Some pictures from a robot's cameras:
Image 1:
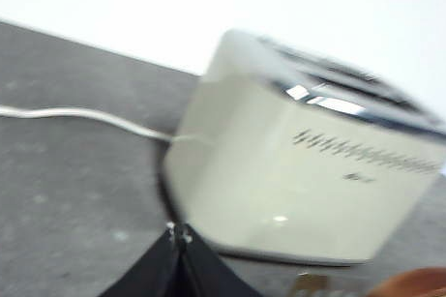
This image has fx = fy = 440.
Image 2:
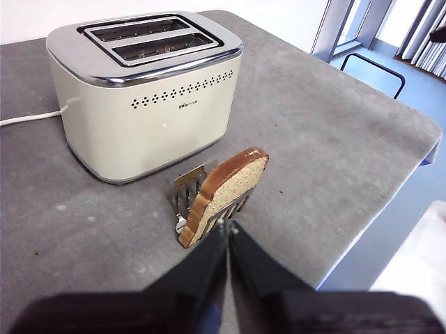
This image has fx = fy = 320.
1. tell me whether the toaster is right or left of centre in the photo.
Left
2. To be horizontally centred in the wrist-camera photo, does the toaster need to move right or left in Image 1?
Left
